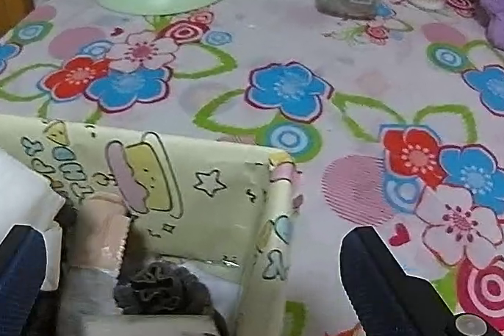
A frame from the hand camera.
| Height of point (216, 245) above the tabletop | 4.0 cm |
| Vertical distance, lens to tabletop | 22.6 cm |
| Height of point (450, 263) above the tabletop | 0.0 cm |
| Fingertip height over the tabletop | 11.7 cm |
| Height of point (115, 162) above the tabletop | 8.4 cm |
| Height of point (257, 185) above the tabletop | 8.2 cm |
